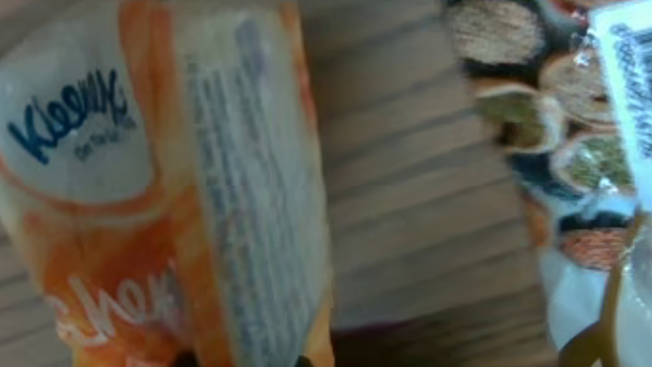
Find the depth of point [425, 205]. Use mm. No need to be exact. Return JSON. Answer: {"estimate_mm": 140}
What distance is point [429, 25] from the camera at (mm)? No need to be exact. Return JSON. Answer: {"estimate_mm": 130}
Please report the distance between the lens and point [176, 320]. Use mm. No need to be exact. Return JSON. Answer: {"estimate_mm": 94}
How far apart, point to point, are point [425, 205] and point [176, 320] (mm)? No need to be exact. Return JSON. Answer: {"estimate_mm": 66}
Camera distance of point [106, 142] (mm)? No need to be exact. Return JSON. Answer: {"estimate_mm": 87}
